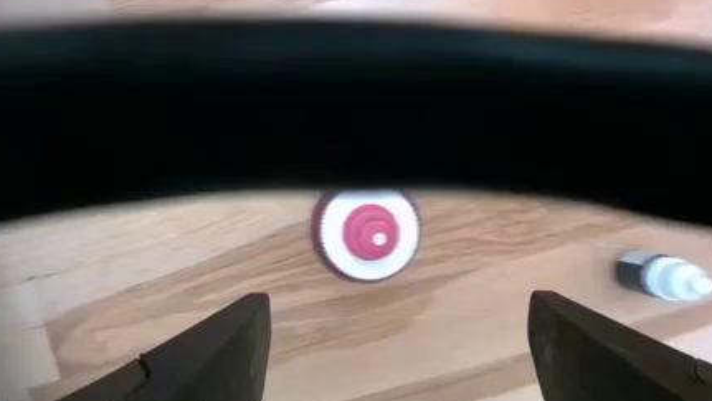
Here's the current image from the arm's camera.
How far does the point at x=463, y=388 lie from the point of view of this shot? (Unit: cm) about 26.5 centimeters
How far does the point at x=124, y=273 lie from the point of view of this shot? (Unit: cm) about 26.0 centimeters
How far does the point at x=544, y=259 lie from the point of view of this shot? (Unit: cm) about 26.3 centimeters
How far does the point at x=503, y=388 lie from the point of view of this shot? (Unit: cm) about 26.5 centimeters
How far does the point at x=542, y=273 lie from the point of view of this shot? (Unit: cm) about 26.4 centimeters
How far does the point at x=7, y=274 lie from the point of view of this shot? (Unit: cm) about 25.7 centimeters
